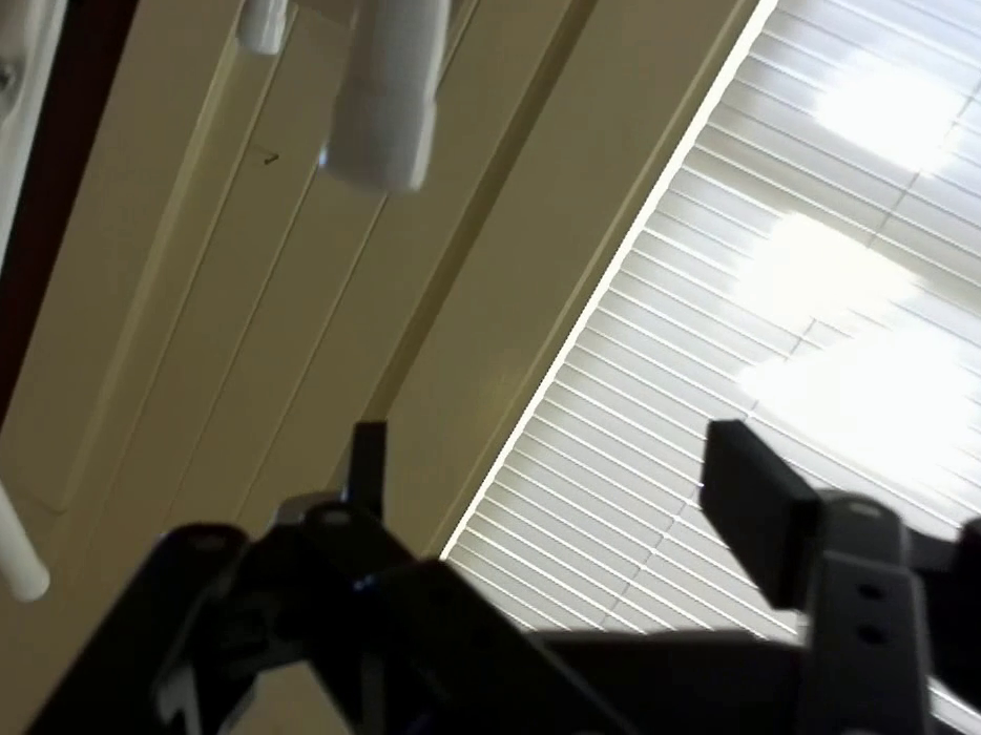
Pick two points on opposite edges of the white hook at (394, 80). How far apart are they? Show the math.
True size ≈ 1.6 cm
Opposite edges: (347, 68), (436, 91)
Size in pixels = √((436 − 347)² + (91 − 68)²) = 92 px
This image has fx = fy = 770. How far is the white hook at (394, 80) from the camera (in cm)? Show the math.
Distance from the camera = focal length × true size ÷ size in pixels = 770 × 1.6 ÷ 92 = 13.4 cm
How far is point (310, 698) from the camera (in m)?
0.939
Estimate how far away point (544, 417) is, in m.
0.803
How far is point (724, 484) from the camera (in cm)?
15.6
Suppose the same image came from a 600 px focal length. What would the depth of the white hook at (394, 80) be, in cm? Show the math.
Distance from the camera = focal length × true size ÷ size in pixels = 600 × 1.6 ÷ 92 = 10.4 cm
